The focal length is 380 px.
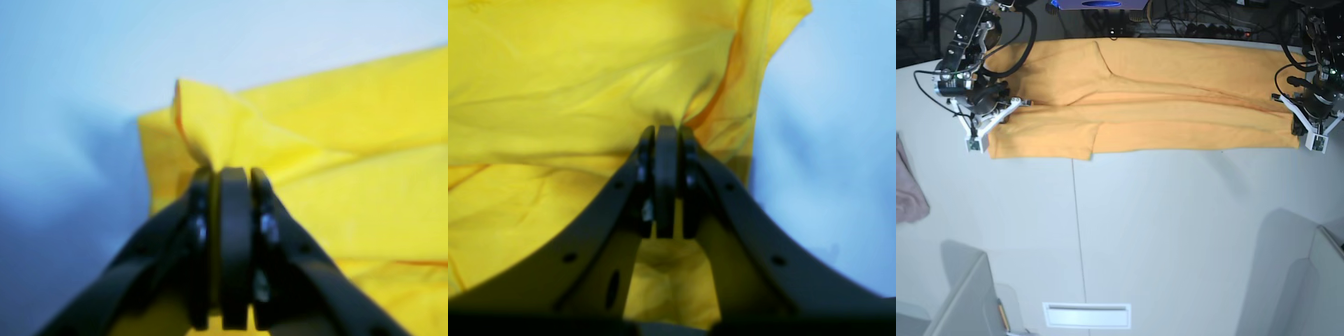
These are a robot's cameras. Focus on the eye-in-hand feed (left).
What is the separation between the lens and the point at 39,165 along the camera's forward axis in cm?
21.9

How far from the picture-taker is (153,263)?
0.080 m

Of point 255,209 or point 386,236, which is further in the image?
point 386,236

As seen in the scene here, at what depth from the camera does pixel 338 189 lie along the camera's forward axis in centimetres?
17.0

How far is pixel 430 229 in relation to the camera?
16.8 centimetres

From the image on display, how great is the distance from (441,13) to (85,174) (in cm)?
20.5

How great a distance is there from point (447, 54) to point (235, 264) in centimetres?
16.8

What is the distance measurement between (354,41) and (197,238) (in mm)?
156

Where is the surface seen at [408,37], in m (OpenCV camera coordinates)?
(0.093, -0.066, 0.197)

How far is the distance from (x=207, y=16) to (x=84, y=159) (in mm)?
105

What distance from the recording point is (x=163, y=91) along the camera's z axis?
21.5 cm

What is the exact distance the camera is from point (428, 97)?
0.187m

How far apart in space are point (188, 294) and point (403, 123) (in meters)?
0.139

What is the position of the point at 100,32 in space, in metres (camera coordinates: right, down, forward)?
(-0.071, -0.077, 0.223)

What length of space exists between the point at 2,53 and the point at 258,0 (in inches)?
5.94

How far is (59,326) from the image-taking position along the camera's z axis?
6.3cm

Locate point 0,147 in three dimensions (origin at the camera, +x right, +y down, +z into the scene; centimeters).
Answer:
(-13.0, -1.2, 22.2)

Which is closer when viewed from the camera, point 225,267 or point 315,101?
point 225,267

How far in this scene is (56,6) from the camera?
0.228 metres

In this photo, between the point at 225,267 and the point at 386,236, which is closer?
the point at 225,267

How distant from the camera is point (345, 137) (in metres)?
0.180
